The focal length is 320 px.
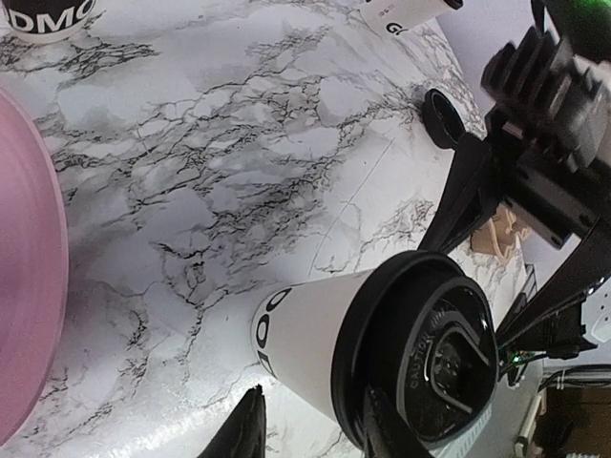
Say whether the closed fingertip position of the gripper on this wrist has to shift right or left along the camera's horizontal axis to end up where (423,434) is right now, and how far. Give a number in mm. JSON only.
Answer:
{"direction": "right", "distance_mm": 41}

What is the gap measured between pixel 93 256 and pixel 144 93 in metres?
0.107

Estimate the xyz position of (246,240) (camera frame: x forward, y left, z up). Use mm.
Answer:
(203, 41, -3)

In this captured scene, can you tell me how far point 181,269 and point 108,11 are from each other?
19.3 centimetres

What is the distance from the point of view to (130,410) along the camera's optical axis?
0.460 ft

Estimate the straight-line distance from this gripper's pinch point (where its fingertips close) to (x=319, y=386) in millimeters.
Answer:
15

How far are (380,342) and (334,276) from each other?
0.464 feet

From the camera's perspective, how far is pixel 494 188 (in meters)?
0.165

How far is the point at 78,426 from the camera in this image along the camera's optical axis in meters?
0.120

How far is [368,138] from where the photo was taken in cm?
29.6

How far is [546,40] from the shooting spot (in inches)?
2.33

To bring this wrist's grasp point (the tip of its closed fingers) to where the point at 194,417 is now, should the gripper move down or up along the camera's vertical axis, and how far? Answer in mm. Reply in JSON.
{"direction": "down", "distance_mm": 54}

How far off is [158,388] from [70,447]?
0.066m

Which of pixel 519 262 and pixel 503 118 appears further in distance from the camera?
pixel 519 262

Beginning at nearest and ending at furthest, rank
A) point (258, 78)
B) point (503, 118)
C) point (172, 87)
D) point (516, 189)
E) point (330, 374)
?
1. point (330, 374)
2. point (503, 118)
3. point (516, 189)
4. point (172, 87)
5. point (258, 78)

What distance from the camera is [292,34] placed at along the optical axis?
0.261 metres

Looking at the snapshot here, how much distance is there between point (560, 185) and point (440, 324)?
85 mm

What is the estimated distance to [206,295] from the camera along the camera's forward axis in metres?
0.181

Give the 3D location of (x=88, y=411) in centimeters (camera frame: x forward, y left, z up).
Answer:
(12.6, 12.0, -9.4)

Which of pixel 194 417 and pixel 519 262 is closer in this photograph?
pixel 194 417

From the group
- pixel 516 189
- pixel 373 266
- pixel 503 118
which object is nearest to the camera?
pixel 503 118

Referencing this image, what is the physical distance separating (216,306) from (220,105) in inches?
5.33

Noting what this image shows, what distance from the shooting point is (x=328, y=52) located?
0.287 metres

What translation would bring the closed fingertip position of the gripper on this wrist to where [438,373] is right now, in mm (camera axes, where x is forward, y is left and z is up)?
(15, -47, 1)

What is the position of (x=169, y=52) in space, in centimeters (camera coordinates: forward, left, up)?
(18.7, 10.0, 12.9)

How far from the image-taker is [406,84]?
0.365m

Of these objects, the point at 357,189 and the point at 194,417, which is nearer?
the point at 194,417
